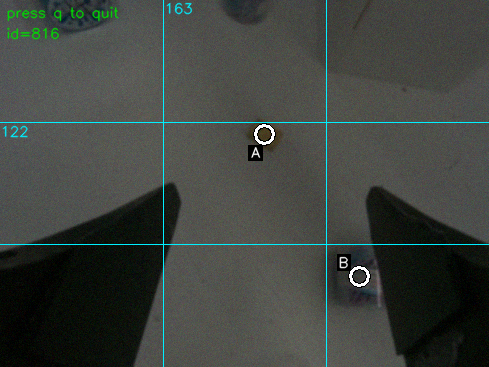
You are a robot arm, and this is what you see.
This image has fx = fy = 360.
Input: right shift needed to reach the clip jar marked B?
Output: yes
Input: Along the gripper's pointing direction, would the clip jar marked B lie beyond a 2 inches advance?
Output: no
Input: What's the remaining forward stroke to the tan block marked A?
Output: About 6.8 inches along the axis.
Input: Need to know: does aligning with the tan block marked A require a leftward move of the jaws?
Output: yes
